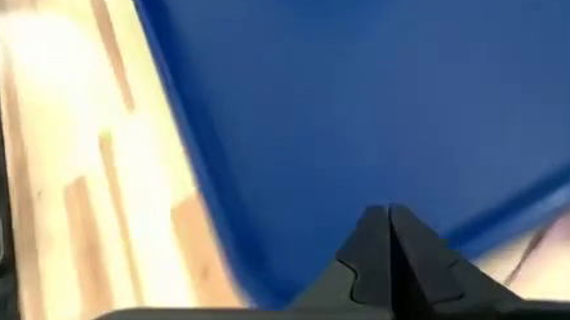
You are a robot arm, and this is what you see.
The point at (274, 94) has a depth from the camera of 31.3 centimetres.
The z-distance from the camera to the point at (525, 189) is 21.9 centimetres.
For the point at (192, 29) versus the point at (531, 167), the deeper object is the point at (192, 29).
In this image, the depth of the point at (559, 235) is roughly 20.6 centimetres.
From where the picture was taken, the point at (41, 53) is about 45.1 centimetres away.
